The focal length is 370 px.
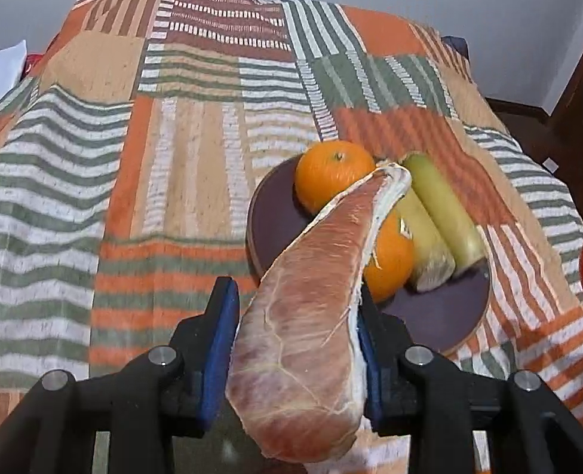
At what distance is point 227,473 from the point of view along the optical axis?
16.4cm

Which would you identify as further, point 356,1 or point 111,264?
point 356,1

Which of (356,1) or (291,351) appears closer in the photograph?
(291,351)

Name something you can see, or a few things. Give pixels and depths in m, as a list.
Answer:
- striped bedspread (53, 226): 0.228 m
- large peeled pomelo segment (315, 327): 0.095 m

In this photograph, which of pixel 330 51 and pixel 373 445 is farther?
pixel 330 51

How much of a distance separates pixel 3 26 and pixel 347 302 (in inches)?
61.77

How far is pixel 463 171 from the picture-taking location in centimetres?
37.0

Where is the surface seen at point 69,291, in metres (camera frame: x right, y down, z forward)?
(-0.138, 0.038, 0.199)

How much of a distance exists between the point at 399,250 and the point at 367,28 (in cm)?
44.5

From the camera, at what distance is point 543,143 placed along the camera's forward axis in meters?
1.68

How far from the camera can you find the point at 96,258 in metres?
0.22

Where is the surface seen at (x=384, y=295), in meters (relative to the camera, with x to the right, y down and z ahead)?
(0.057, 0.037, 0.221)

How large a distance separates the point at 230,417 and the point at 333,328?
12.8 centimetres

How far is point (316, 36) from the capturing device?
493 millimetres

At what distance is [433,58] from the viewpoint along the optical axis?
501 millimetres

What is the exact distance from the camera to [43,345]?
0.18 meters

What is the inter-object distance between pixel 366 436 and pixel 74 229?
23.3 cm

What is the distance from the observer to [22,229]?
0.21m
